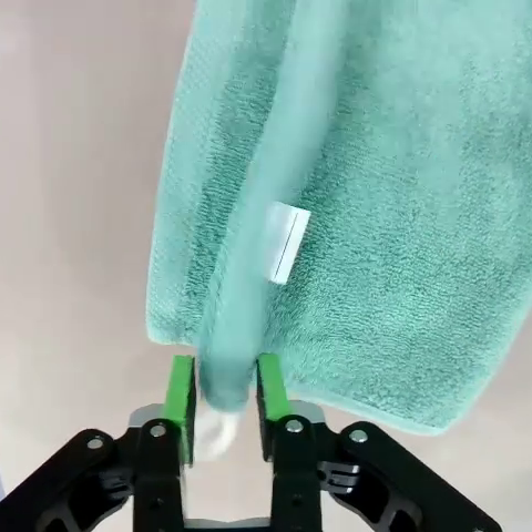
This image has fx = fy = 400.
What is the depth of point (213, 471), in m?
0.234
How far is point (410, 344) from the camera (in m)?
0.164
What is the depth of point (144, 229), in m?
0.171
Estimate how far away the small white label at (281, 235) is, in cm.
15.8
